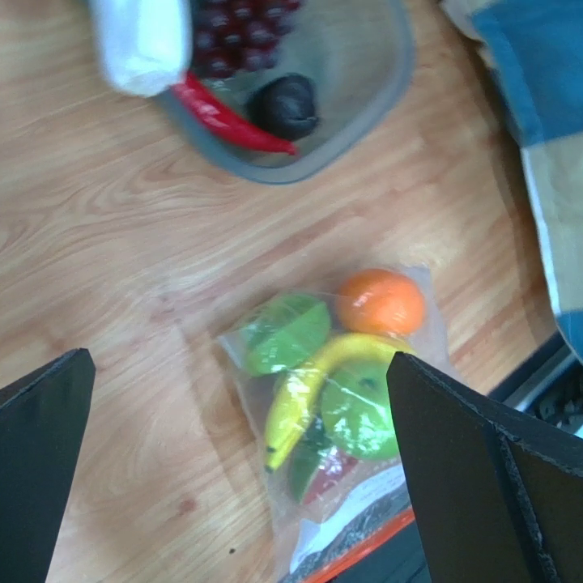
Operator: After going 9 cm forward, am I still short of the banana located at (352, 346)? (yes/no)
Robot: yes
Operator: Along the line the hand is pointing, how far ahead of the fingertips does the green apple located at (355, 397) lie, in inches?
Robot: It's 4.7 in.
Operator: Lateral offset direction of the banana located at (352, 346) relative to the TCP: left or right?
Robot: My answer: right.
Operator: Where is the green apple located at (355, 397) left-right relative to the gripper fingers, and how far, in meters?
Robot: 0.086 m to the right, more or less.
